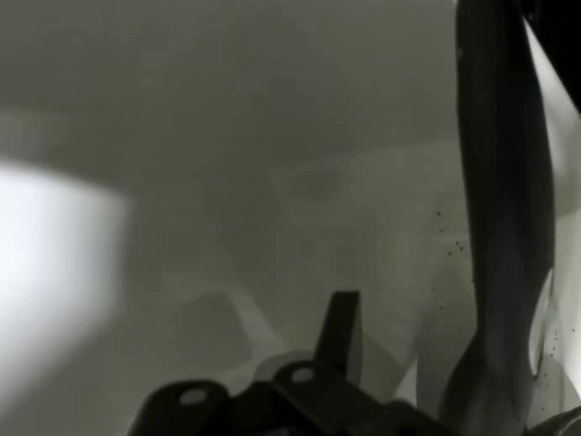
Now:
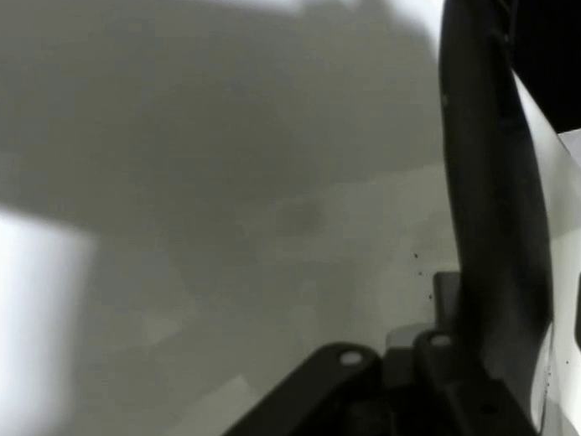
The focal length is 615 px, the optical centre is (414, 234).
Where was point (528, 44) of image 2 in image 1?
[552, 24]
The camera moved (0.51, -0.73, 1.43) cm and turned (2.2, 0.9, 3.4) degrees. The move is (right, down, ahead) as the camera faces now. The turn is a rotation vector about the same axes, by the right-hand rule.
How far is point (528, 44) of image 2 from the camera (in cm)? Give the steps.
Same point in image 1: (552, 24)
Lens distortion: small
With the camera's turn undone = (552, 24) rotated by (-2.2, -0.9, -3.4) degrees = (528, 43)
Disparity in y = 43 - 44 = -1 px, too small to triangulate
Estimated depth ≈ 199.8 cm
